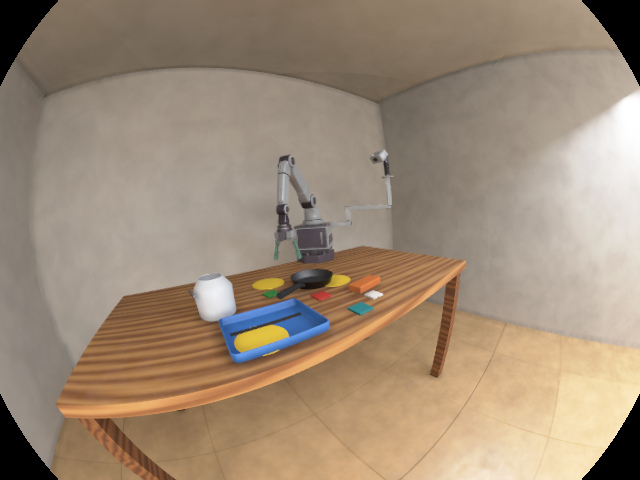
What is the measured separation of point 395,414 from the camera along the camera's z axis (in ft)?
2.742

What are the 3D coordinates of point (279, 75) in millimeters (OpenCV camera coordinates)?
(-371, -1507, 1531)

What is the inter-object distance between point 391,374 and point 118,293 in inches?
77.94

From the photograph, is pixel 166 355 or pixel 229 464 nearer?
pixel 166 355

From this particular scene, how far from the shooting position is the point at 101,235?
0.920 meters

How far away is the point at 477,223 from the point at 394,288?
4.682ft

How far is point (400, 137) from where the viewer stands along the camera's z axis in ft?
6.777

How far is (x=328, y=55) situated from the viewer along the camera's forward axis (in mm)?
1294

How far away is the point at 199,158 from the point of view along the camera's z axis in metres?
1.291

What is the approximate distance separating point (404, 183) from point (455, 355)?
175.9 cm

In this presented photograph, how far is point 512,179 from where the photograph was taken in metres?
1.195

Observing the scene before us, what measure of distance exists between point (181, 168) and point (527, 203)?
2.643m

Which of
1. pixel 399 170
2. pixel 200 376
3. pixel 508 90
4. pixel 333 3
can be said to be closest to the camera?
pixel 200 376

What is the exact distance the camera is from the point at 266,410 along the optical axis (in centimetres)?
93.8

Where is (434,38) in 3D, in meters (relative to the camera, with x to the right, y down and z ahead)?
(0.866, -1.523, 0.928)

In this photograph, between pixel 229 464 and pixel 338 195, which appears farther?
pixel 338 195

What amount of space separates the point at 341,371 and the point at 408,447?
723mm

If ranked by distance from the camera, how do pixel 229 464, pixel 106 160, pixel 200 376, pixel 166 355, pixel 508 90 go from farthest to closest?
pixel 508 90, pixel 106 160, pixel 229 464, pixel 166 355, pixel 200 376

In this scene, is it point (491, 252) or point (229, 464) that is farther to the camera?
point (491, 252)

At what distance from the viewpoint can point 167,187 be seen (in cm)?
118.7

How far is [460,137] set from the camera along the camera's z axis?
4.947 feet

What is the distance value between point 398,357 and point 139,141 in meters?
2.429

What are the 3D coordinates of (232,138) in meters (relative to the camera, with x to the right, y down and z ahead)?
(-0.665, -0.771, 1.407)
